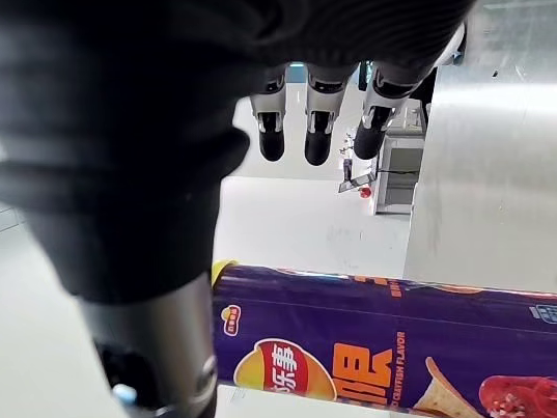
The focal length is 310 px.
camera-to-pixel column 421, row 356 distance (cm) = 13.3
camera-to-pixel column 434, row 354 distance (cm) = 13.3
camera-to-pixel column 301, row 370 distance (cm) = 14.0
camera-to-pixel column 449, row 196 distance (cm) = 42.0
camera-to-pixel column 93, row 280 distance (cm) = 5.7
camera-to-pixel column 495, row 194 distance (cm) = 29.9
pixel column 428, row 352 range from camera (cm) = 13.3
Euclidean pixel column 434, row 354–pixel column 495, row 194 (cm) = 22.6
